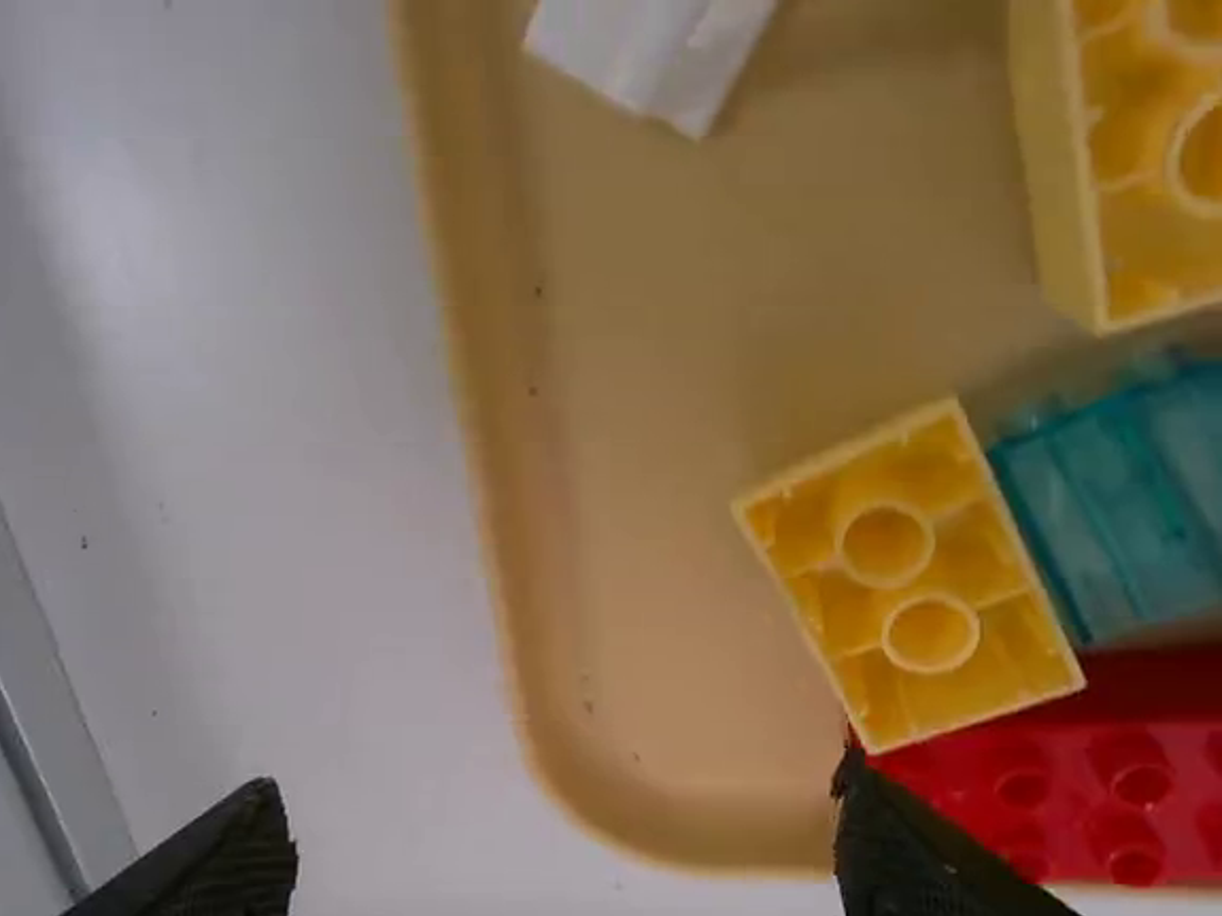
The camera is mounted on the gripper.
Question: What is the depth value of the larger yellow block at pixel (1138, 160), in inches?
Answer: 3.6

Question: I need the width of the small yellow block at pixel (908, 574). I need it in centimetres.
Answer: 3.2

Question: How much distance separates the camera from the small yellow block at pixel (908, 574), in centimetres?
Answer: 11.6

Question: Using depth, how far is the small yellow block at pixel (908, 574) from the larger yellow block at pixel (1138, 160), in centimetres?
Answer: 5.6

